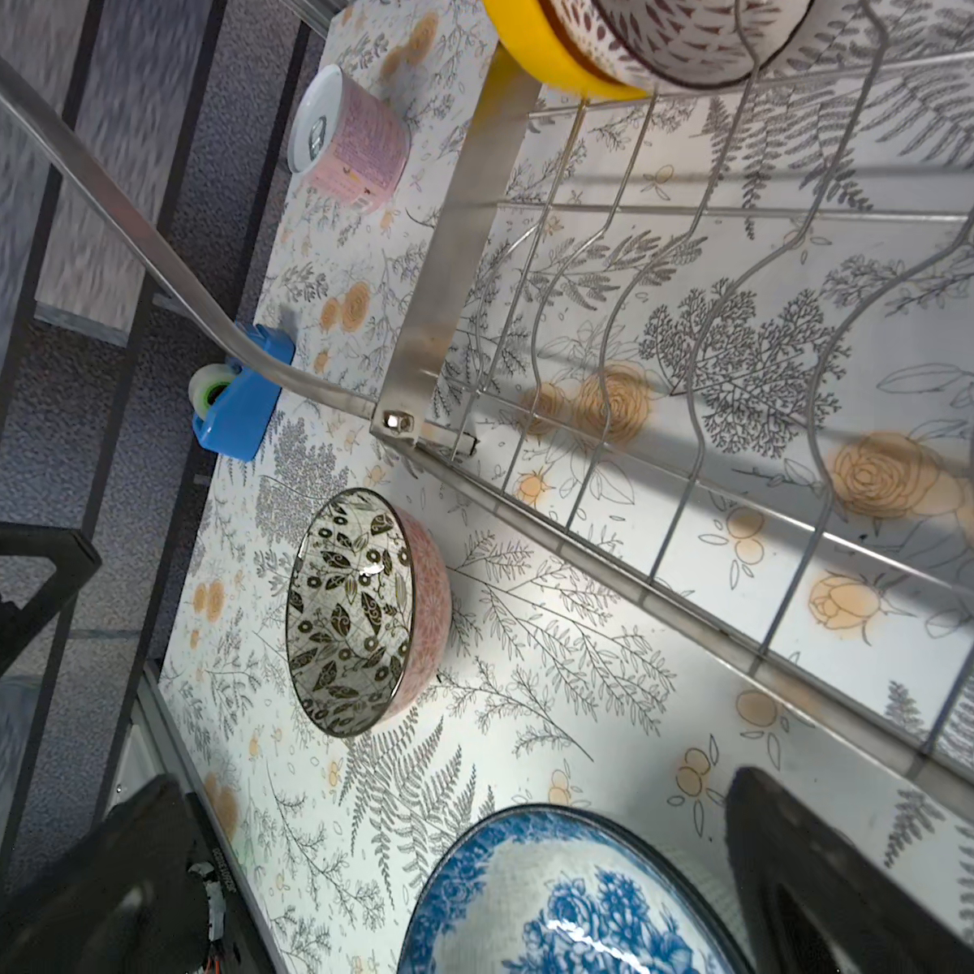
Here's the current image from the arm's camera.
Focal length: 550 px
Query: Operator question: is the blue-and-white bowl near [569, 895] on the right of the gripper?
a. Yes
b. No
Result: a
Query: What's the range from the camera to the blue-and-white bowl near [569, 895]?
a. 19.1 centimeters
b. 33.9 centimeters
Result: a
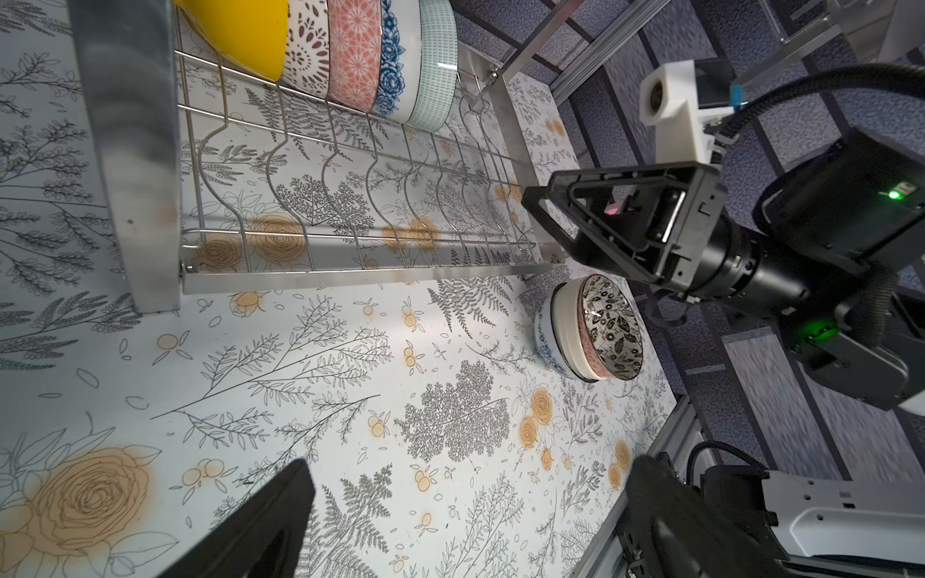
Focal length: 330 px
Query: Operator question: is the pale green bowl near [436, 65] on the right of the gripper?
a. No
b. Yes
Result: a
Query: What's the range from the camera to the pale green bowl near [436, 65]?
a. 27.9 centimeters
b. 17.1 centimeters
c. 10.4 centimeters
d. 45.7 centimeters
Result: a
